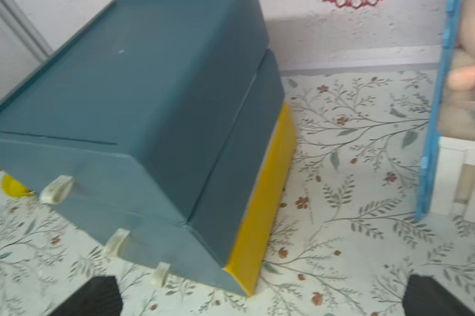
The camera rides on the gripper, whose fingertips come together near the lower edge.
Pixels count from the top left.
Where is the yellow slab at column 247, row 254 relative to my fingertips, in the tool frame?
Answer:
left: 1.5 cm, down: 16.2 cm and forward: 15.7 cm
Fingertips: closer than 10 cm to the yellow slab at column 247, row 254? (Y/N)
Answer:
N
